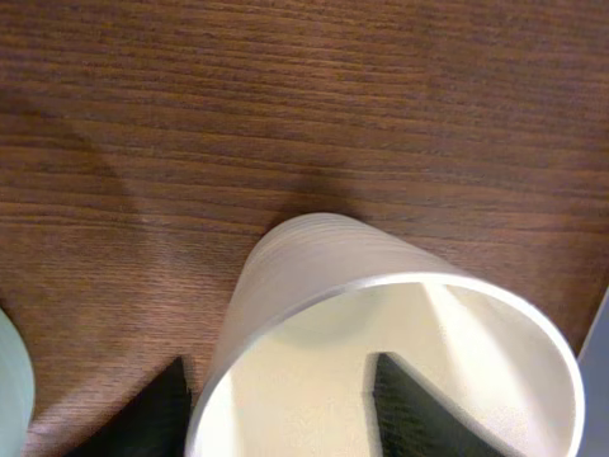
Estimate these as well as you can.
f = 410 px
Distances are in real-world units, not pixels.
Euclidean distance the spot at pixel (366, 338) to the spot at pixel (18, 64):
0.151 metres.
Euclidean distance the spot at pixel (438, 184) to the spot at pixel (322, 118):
0.051 metres.
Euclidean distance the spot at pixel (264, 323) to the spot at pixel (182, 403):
0.029 metres.
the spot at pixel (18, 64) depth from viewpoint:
0.128 metres.
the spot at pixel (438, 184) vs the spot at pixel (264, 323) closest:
The spot at pixel (264, 323).
